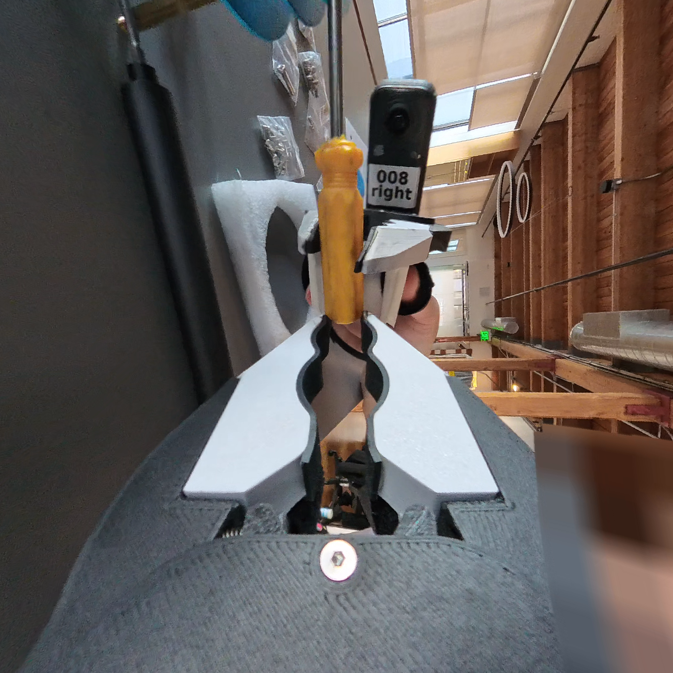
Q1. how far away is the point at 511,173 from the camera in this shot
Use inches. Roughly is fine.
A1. 135

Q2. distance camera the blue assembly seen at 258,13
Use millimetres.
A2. 104

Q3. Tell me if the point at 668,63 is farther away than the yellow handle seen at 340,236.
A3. yes

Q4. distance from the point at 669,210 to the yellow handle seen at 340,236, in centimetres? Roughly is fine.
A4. 439

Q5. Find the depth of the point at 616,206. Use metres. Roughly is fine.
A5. 3.23

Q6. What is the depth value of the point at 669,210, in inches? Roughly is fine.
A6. 114

